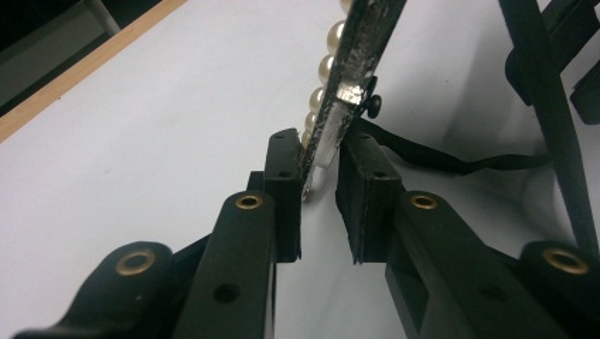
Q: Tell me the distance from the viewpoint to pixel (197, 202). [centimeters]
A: around 17 centimeters
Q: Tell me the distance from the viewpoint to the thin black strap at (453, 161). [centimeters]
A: around 15 centimeters
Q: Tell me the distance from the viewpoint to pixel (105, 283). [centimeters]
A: around 6 centimeters
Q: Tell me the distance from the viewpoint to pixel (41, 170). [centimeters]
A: around 22 centimeters
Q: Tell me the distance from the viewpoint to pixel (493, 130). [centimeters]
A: around 16 centimeters
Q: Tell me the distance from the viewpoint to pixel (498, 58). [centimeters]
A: around 19 centimeters
